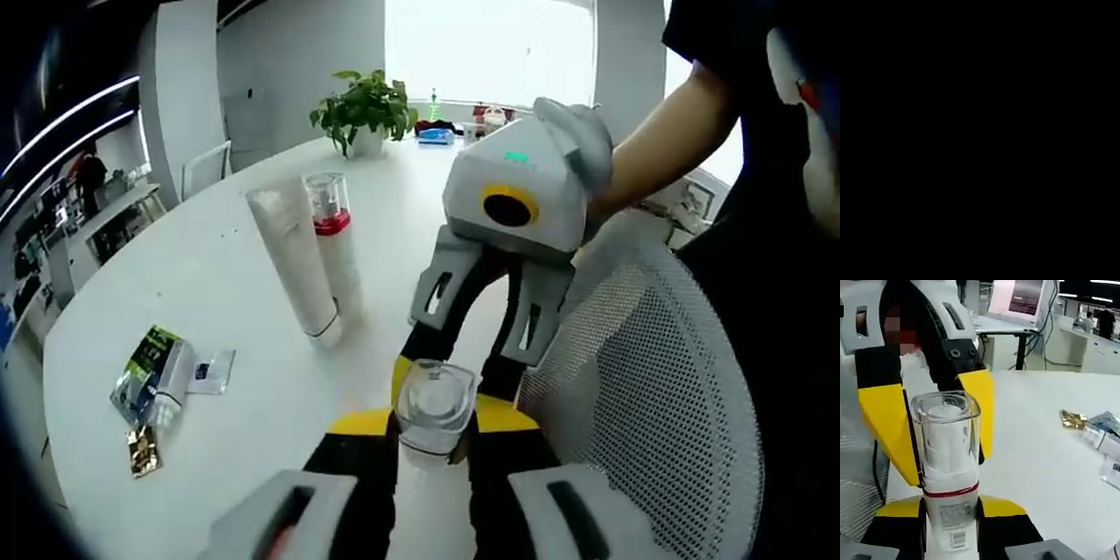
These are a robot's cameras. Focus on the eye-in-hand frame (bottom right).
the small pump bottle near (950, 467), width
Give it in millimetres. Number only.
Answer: 27
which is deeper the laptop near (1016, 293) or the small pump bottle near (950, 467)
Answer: laptop
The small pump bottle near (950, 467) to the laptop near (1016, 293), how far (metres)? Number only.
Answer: 0.783
